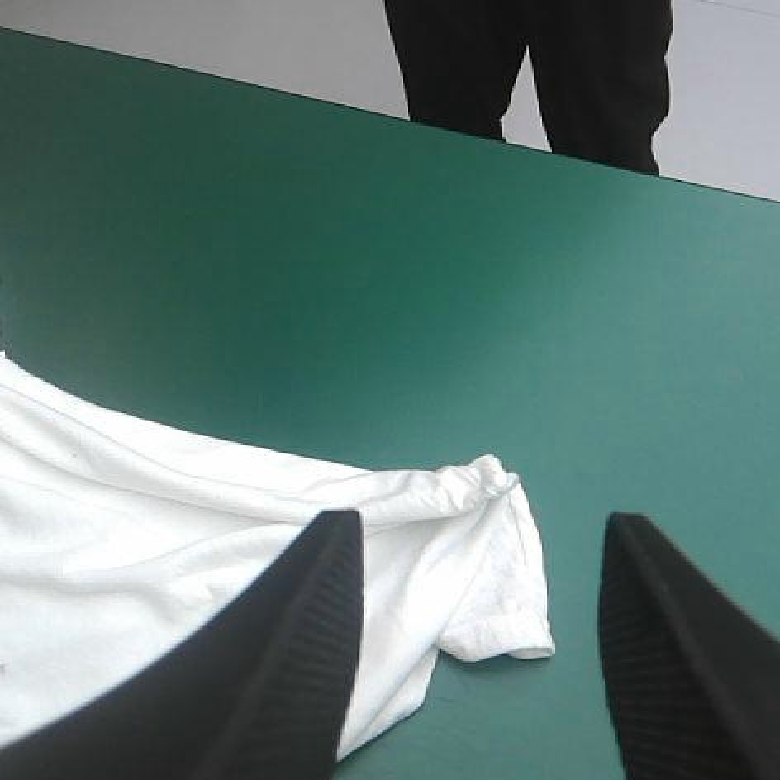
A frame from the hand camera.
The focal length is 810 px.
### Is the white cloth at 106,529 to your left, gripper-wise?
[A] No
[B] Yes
B

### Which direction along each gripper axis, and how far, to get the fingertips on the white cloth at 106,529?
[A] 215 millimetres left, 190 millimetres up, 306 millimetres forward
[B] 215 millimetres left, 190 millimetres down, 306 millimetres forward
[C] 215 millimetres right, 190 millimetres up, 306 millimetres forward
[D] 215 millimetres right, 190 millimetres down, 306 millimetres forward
B

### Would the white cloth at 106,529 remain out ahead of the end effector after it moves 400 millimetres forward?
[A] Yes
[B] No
B

